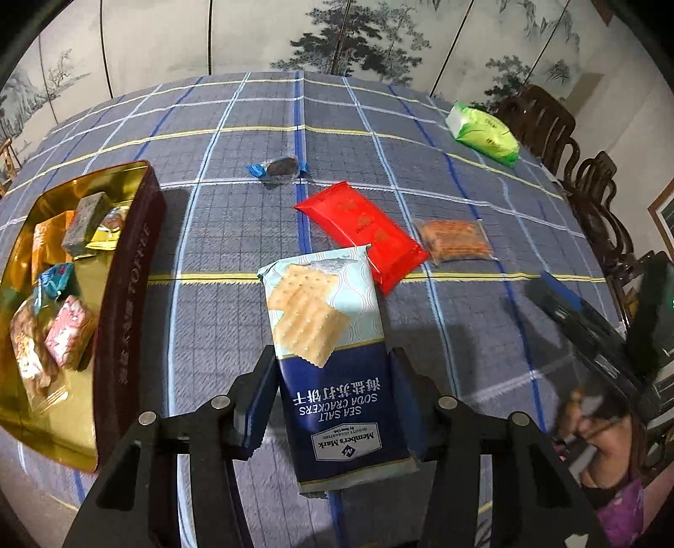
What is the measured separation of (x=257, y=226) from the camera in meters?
0.206

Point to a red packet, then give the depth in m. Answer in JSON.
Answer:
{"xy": [362, 228], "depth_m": 0.211}

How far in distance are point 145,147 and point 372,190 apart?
0.298 m

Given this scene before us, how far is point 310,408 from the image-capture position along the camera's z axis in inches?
3.72

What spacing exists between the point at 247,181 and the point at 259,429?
8.84 inches

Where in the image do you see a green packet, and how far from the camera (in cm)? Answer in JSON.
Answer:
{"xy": [482, 133], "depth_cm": 34.1}

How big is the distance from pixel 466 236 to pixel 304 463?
0.235 m

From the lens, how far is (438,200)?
27.0 centimetres

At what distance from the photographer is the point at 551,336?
21.8 centimetres

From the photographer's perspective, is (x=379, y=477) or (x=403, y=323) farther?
(x=403, y=323)

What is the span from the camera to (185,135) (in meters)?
0.253

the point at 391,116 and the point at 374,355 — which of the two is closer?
the point at 374,355

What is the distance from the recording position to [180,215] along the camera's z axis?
7.79 inches

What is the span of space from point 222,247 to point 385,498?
22.1 cm

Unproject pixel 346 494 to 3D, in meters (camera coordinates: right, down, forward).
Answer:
(0.007, 0.133, 0.127)

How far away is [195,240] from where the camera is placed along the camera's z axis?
0.189 m

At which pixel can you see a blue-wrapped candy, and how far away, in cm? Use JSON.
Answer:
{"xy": [278, 167], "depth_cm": 22.0}

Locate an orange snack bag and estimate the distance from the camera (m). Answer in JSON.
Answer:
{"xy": [453, 240], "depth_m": 0.222}

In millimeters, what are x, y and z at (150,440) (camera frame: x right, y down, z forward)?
(-53, 44, 50)

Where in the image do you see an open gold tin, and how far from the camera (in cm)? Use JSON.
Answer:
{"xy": [127, 278], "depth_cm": 13.3}

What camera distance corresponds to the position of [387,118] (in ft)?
1.160

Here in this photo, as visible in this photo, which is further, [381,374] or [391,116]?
[391,116]
